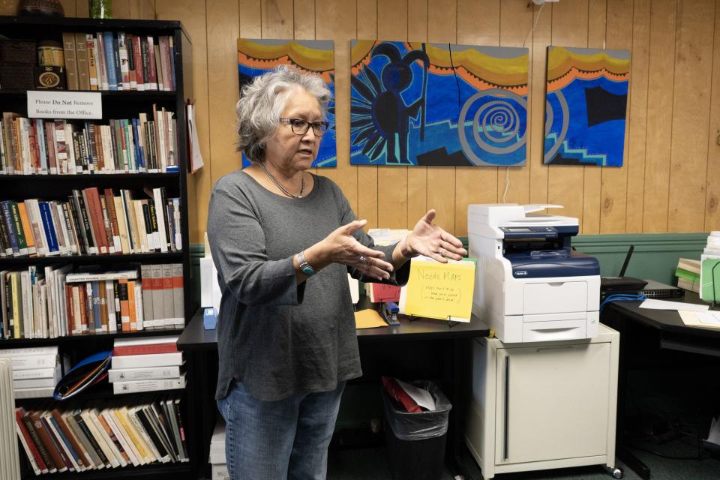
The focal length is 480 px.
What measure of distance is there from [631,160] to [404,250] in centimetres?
206

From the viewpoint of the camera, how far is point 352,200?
8.35ft

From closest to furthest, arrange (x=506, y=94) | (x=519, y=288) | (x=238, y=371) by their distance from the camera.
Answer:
1. (x=238, y=371)
2. (x=519, y=288)
3. (x=506, y=94)

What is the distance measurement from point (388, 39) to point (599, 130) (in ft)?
4.17

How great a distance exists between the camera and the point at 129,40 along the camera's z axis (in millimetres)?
2070

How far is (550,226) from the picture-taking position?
2.14 meters

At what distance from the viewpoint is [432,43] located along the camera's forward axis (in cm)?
250

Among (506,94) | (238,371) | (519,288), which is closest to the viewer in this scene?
(238,371)

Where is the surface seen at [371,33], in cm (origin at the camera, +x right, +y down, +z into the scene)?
(6, -106, 247)

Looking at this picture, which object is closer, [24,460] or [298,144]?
[298,144]

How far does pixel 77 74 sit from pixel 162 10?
0.54 m

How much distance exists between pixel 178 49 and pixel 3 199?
3.59 ft

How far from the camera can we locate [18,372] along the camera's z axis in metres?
2.07

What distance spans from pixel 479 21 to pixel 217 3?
134 cm

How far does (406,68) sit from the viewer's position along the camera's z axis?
2488mm

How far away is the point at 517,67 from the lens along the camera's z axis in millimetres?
2562

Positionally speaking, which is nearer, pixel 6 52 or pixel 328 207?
pixel 328 207

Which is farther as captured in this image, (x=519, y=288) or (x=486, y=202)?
(x=486, y=202)

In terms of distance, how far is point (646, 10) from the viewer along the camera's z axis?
2674mm

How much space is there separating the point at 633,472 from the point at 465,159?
1713 millimetres

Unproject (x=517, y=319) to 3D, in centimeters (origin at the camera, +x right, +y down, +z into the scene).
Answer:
(67, 34, 205)

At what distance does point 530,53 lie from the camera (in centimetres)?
260

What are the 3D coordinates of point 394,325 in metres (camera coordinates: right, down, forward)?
(0.14, 0.36, 2.02)
